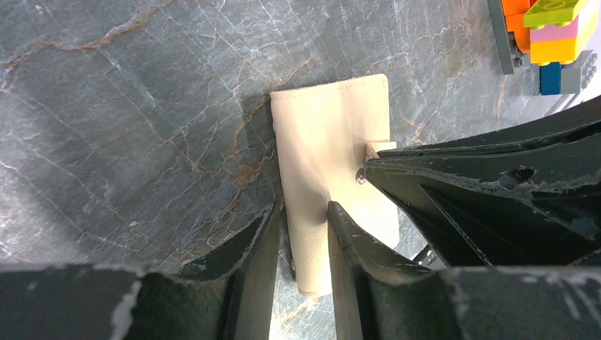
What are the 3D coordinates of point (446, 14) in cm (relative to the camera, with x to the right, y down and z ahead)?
(10.5, -11.7, 22.6)

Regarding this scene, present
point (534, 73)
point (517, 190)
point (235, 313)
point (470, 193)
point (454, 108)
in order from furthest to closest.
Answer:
point (534, 73) → point (454, 108) → point (470, 193) → point (517, 190) → point (235, 313)

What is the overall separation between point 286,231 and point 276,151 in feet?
0.143

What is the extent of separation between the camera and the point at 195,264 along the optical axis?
3.05 inches

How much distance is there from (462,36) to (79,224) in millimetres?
280

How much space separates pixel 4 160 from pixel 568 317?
5.12 inches

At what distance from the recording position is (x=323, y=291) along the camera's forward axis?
165mm

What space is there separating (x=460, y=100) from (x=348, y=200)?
164 millimetres

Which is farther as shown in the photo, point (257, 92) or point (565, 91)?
point (565, 91)

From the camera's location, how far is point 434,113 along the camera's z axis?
0.236m

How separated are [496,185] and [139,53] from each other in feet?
0.407

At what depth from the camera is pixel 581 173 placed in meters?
0.071

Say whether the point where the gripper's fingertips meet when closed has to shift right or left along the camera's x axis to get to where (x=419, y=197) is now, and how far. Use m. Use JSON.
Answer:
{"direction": "right", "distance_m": 0.051}

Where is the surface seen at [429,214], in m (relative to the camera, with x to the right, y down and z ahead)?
(0.053, 0.019, 0.132)

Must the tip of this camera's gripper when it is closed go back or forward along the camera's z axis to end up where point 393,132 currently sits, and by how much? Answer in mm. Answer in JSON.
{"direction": "forward", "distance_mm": 57}

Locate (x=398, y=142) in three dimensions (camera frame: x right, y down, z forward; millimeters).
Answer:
(64, -20, 211)

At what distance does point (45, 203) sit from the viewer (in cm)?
9.6

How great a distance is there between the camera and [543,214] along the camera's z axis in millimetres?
81

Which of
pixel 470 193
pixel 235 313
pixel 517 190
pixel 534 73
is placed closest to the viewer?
pixel 235 313

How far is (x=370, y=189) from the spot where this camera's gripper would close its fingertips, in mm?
45

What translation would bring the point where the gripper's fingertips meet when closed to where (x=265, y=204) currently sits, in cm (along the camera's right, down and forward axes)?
(-1.7, -0.2, 0.0)

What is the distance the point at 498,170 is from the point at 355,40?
0.111m

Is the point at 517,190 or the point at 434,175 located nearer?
the point at 517,190

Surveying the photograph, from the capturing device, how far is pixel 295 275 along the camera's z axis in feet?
0.542

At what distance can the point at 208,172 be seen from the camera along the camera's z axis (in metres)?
0.129

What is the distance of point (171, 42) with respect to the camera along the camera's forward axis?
0.369ft

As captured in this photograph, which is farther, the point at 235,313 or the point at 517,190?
the point at 517,190
